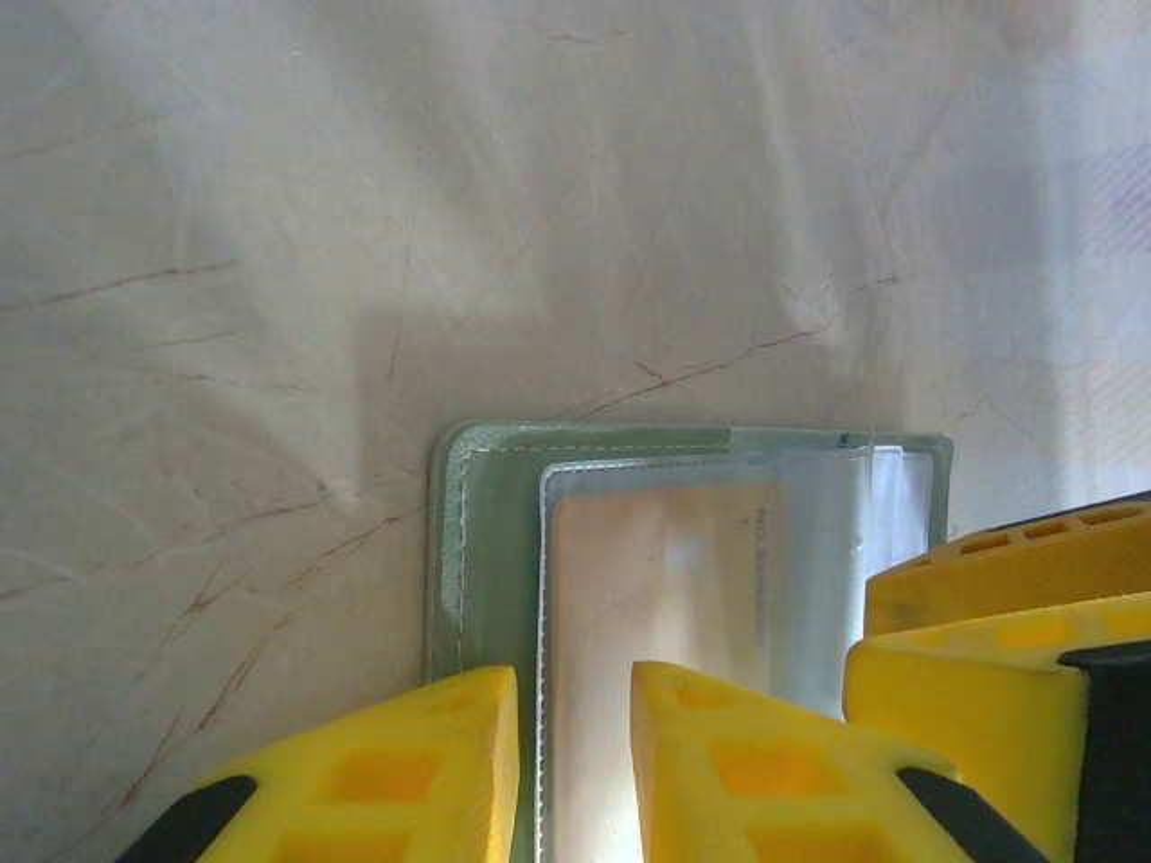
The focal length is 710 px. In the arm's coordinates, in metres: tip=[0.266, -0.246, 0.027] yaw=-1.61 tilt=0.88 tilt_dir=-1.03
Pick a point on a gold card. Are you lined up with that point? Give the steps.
Gold card: pixel (666, 574)
Going straight down, the gripper lands at: (535, 687)
Error right in the picture ≈ 0.028 m
Error up in the picture ≈ 0.012 m
Picture right, in the arm's axes = (cos(yaw), sin(yaw)) = (cos(-1.61), sin(-1.61)) = (-0.039, -0.999)
Picture up, in the arm's axes = (-sin(yaw), cos(yaw)) = (0.999, -0.039)
Move = error right × picture right + error up × picture up = 0.028 × (-0.039, -0.999) + 0.012 × (0.999, -0.039) = (0.011, -0.028) m
Target = tip + move = (0.266, -0.246) + (0.011, -0.028) = (0.277, -0.274) m
Distance to move = √(0.011² + (-0.028)²) = 0.030 m
Lined up (within 0.02 m)? 0.030 ≥ 0.02, so no
